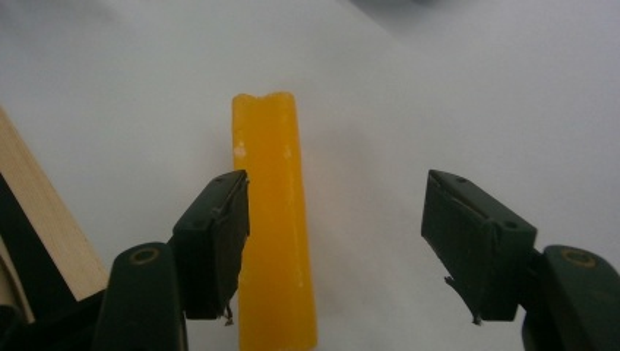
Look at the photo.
Pixel 385,204 — depth?
(a) 42 cm
(b) 20 cm
(b)
Pixel 202,161 — depth?
(a) 5 cm
(b) 11 cm
(c) 21 cm
(c)
Pixel 50,158 — depth?
(a) 13 cm
(b) 21 cm
(b)
Pixel 252,183 — depth?
(a) 6 cm
(b) 4 cm
(c) 13 cm
(d) 9 cm
(c)
Pixel 375,202 — depth?
(a) 20 cm
(b) 9 cm
(a)
Pixel 120,230 — depth?
(a) 102 cm
(b) 20 cm
(c) 59 cm
(d) 34 cm
(b)
How far off is pixel 414,193 from pixel 252,183?
(a) 11 cm
(b) 20 cm
(c) 63 cm
(d) 35 cm
(a)
